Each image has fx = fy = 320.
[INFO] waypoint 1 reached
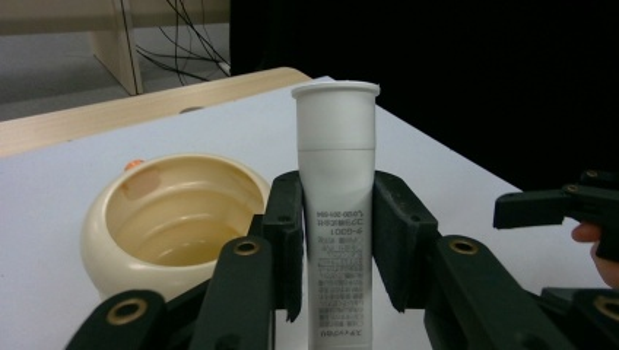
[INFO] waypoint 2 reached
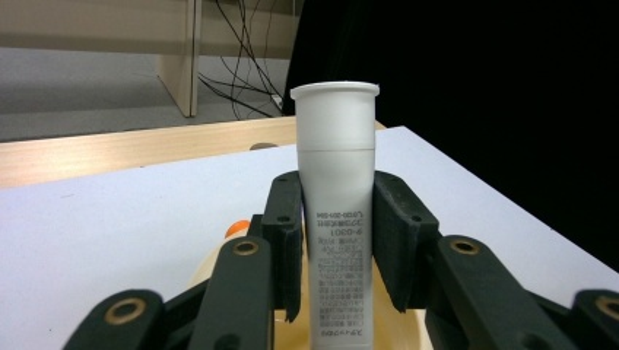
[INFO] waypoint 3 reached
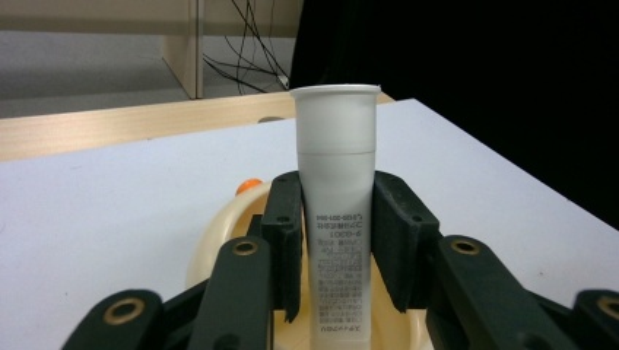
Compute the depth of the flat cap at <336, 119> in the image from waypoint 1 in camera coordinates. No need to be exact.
86 millimeters.
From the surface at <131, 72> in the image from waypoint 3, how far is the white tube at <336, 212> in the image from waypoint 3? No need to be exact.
2118 millimeters.
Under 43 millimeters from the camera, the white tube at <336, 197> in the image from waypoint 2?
No.
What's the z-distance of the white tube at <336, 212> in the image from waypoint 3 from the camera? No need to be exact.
87 millimeters.
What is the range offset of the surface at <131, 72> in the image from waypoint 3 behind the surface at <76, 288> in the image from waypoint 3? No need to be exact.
1645 millimeters.
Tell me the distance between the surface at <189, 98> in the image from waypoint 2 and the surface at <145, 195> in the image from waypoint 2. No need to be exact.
1530 millimeters.
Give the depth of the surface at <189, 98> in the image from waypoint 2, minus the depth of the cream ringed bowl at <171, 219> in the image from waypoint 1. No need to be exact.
1443 millimeters.
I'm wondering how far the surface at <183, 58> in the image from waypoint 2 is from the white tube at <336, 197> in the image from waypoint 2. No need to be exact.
1720 millimeters.
